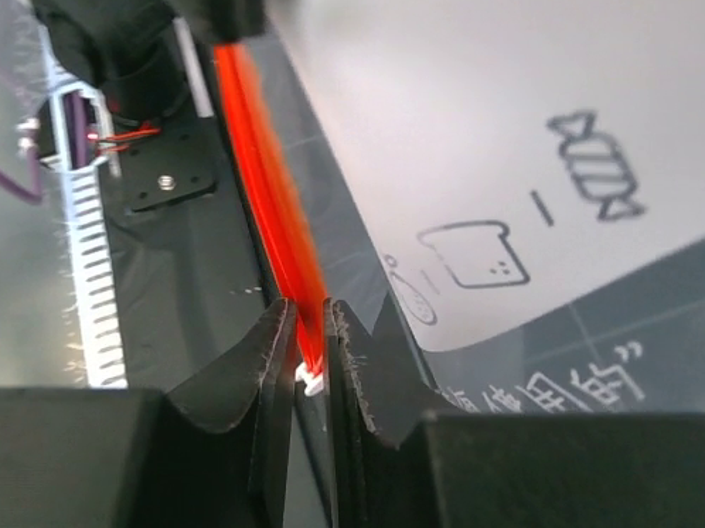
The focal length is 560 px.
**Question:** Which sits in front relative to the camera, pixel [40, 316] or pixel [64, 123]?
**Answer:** It looks like pixel [40, 316] is nearer.

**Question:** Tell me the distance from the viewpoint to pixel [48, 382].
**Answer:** Approximately 0.361 m.

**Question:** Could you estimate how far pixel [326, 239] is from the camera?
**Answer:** Roughly 0.394 m.

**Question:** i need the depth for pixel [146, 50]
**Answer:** 0.354 m, roughly.

